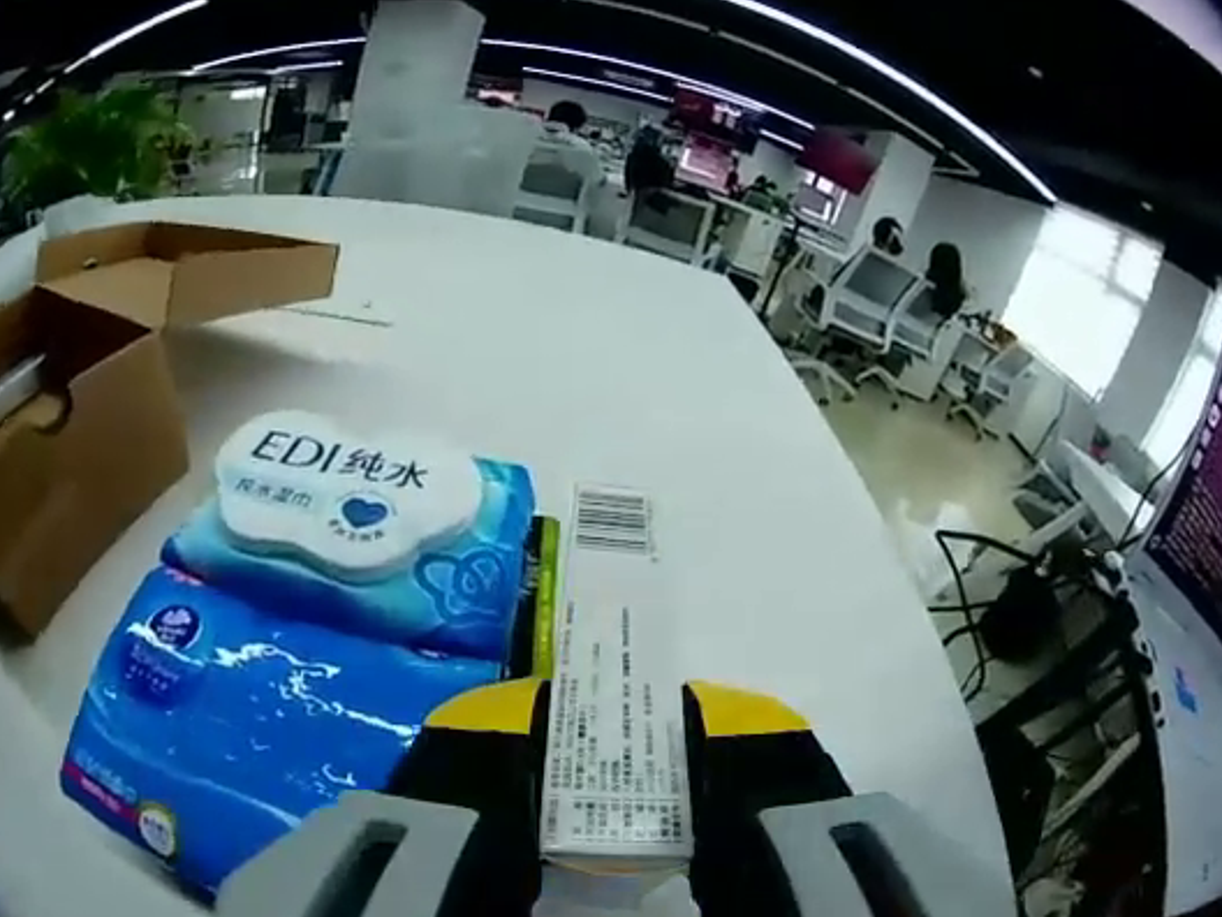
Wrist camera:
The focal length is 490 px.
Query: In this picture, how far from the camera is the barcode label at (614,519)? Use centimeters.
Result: 13.5cm.
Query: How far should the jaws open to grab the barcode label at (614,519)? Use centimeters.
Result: 2.1cm.
